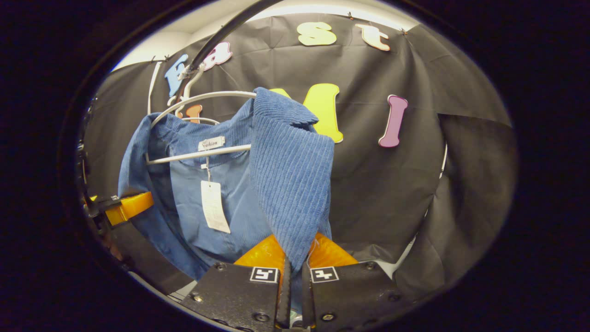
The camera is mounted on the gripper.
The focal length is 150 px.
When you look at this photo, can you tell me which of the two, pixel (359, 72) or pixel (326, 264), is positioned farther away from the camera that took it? pixel (359, 72)
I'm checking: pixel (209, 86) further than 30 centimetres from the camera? yep
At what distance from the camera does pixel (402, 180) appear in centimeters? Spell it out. sixty centimetres
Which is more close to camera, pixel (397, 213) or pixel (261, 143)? pixel (261, 143)
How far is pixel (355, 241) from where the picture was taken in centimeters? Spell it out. seventy-seven centimetres
